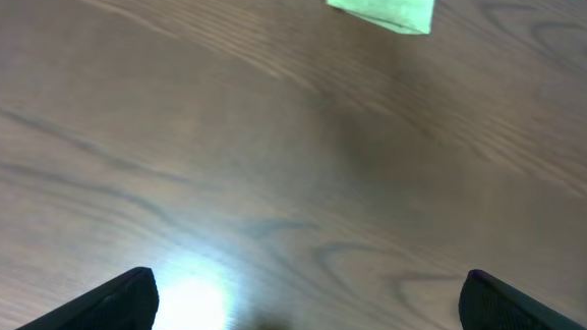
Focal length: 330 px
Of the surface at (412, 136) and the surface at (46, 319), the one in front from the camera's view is the surface at (46, 319).
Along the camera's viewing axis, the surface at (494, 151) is 48.9 centimetres out.
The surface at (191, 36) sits 48.5 centimetres from the camera.
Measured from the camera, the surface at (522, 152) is 49.2 centimetres away.
